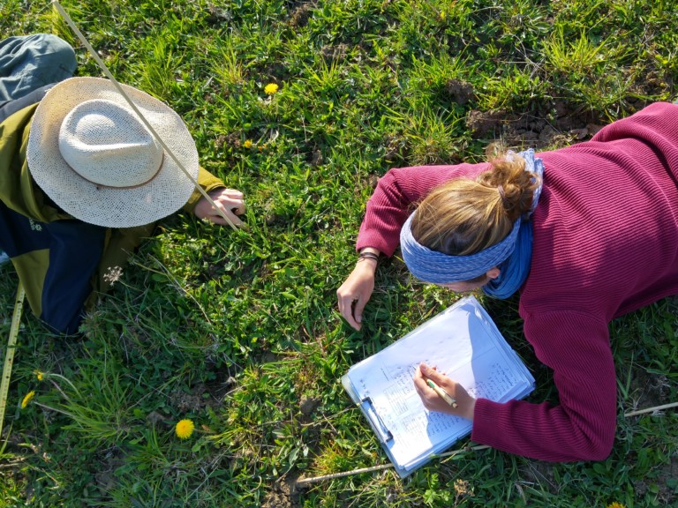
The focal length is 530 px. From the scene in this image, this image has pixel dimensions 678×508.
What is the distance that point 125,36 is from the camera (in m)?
3.46

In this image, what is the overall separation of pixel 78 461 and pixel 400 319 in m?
1.77

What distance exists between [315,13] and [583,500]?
2.97m

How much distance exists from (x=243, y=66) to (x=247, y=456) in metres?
2.25

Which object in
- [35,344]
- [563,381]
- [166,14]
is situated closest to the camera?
[563,381]

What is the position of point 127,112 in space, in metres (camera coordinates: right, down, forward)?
(-0.95, -0.64, 2.38)

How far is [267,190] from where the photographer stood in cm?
297

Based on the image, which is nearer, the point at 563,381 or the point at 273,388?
the point at 563,381

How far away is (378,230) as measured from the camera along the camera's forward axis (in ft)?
8.47

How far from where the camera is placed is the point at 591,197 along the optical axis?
1.99 m

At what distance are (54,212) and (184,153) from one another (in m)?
0.67

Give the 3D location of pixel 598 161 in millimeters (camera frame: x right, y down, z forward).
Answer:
(1039, -370, 2129)

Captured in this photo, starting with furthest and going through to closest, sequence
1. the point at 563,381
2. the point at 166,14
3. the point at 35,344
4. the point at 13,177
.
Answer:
the point at 166,14, the point at 35,344, the point at 13,177, the point at 563,381

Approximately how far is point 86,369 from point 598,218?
255 centimetres

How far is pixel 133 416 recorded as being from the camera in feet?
8.84

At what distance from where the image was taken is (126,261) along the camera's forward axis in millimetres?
2879

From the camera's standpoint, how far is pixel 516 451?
223cm

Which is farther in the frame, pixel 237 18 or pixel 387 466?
pixel 237 18

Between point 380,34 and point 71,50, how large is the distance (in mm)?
1874

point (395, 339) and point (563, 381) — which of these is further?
point (395, 339)

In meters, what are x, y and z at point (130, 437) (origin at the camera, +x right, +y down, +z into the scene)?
(-1.05, 0.93, 2.68)

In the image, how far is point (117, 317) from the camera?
112 inches

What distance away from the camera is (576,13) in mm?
2992
